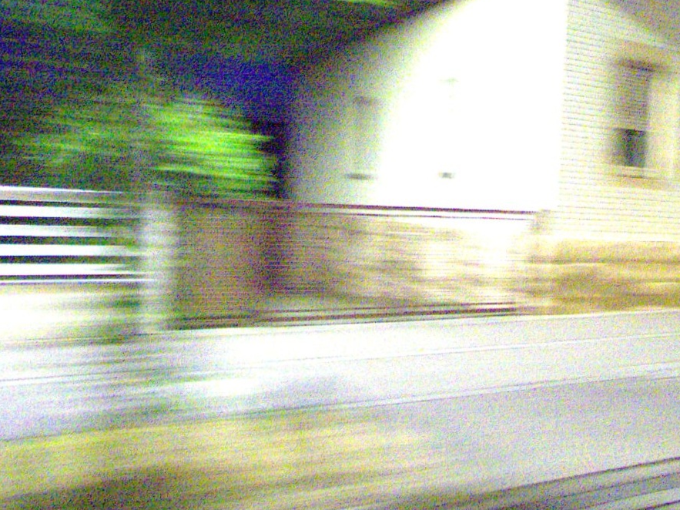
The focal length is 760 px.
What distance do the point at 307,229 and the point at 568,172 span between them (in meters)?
9.34

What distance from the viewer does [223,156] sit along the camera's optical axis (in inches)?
332

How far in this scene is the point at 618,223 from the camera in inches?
408

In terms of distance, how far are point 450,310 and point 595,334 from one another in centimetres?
224

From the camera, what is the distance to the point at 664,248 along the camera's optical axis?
415 inches

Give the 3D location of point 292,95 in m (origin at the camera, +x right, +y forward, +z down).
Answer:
(-1.16, 19.80, -3.92)

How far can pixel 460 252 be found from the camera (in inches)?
380

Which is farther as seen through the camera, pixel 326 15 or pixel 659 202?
pixel 659 202

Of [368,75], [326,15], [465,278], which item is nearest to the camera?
[326,15]

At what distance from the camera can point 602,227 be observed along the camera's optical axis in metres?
10.2

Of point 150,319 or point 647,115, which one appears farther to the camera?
point 647,115

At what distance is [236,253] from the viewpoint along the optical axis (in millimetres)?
8618

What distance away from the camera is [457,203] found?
1181cm

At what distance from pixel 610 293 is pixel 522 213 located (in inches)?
71.3

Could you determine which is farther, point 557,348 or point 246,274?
point 246,274

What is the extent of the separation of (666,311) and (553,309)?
1596 millimetres

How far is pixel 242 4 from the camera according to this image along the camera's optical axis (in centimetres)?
391

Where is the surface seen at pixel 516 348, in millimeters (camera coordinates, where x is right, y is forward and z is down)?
(1749, 7403, 898)

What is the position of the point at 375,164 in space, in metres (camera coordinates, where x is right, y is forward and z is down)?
(0.71, 14.85, -1.70)

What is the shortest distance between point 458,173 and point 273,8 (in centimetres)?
805

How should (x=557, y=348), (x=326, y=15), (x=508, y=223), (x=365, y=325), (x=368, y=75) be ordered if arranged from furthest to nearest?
(x=368, y=75) > (x=508, y=223) > (x=365, y=325) > (x=557, y=348) > (x=326, y=15)

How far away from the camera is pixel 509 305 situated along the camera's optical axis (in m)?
10.1

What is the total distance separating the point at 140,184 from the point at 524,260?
21.7 ft
